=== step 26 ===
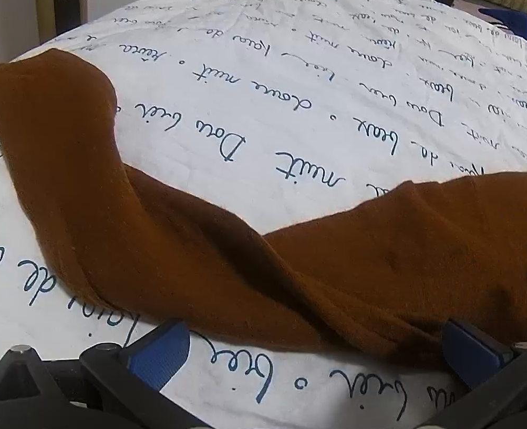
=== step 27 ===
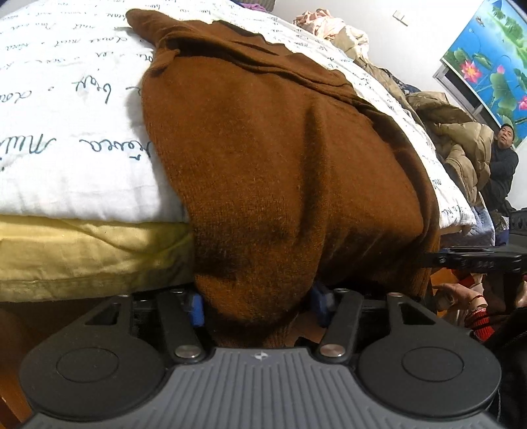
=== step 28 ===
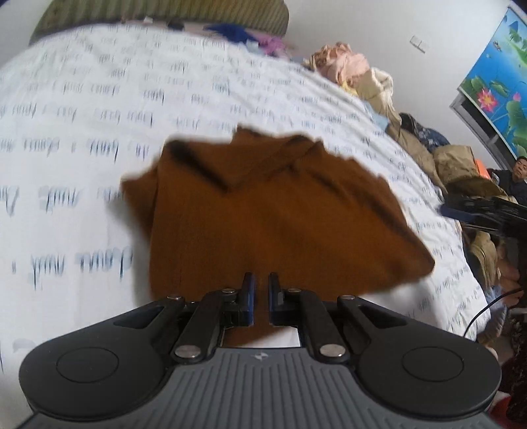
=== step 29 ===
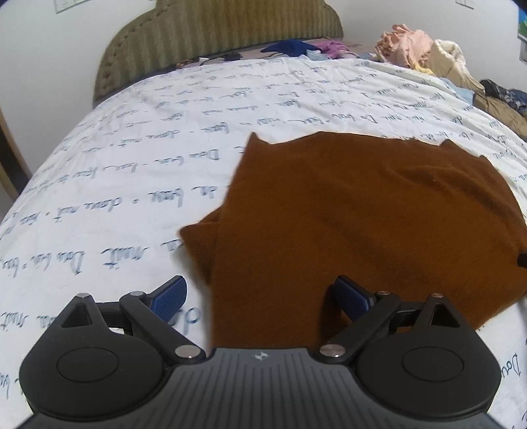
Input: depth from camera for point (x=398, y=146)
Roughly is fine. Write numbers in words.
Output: two hundred ninety-three millimetres
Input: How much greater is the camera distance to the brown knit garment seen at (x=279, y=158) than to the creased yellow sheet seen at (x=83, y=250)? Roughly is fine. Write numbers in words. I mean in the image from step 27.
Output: fifty-seven millimetres
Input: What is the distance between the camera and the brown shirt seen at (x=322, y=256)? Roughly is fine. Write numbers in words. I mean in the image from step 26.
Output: one hundred ninety-eight millimetres
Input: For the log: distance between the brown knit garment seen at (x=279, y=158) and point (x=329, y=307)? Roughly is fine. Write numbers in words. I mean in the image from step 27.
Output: ninety-two millimetres
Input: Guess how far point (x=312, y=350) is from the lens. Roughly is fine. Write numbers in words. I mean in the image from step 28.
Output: sixty millimetres
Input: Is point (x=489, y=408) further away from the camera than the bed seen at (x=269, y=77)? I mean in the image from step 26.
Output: no
